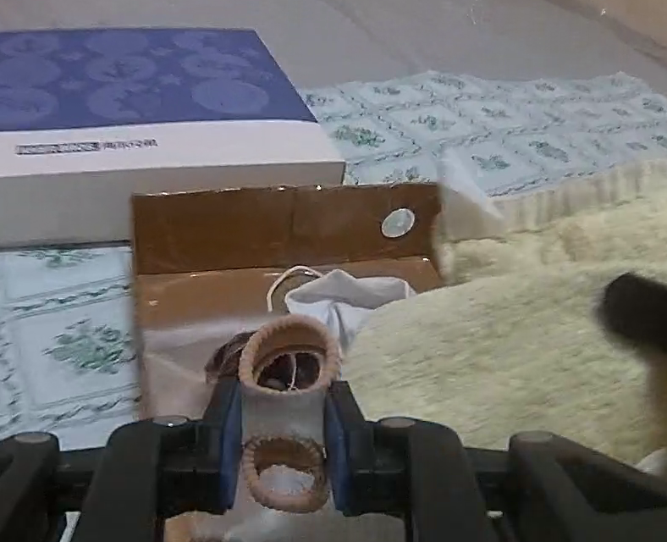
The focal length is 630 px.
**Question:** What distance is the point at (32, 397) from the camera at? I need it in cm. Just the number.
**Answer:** 30.9

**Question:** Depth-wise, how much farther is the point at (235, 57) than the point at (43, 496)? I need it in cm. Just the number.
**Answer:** 47.6

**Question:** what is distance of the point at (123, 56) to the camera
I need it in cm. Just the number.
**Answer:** 51.8

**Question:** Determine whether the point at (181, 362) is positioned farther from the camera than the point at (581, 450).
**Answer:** Yes

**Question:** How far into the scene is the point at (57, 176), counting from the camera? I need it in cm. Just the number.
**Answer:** 37.1

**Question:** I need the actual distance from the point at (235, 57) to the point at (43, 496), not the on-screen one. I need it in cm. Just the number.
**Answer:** 53.2

